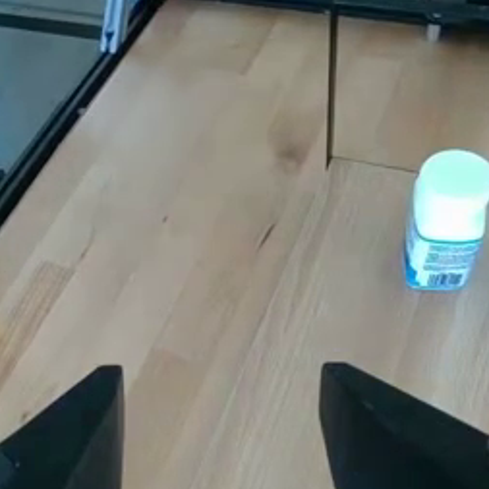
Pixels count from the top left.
By my estimate, the white-capped bottle located at (455,184) is thirteen inches from the camera.
The longest side of the white-capped bottle located at (455,184) is approximately three inches.
